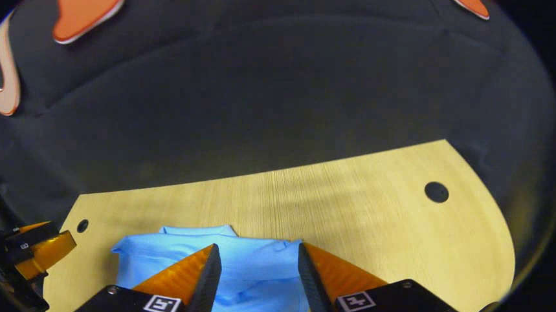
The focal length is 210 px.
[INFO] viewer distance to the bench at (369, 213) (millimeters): 300
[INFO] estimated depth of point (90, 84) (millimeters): 179
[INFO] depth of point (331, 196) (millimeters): 345
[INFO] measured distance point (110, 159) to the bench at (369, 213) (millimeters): 492
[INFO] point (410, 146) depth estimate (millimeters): 401
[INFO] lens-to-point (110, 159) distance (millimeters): 316
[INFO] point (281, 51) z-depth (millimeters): 199
